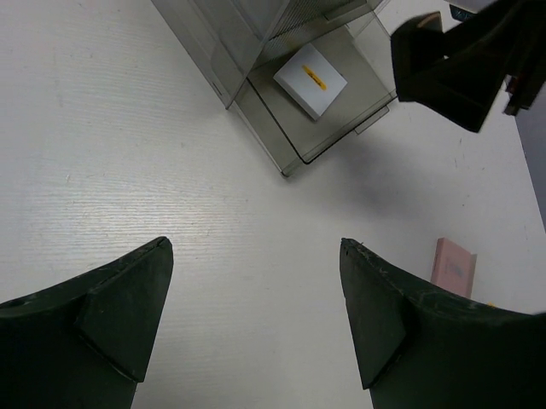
| more distant: the spot at <502, 176> or the spot at <188, 392> | The spot at <502, 176>. |
| deeper object, the spot at <133, 191> vs the spot at <316, 164> | The spot at <316, 164>. |
| nearer the camera, the spot at <426, 308> or the spot at <224, 218> | The spot at <426, 308>. |
| the spot at <137, 89> camera depth | 13.7 inches. |
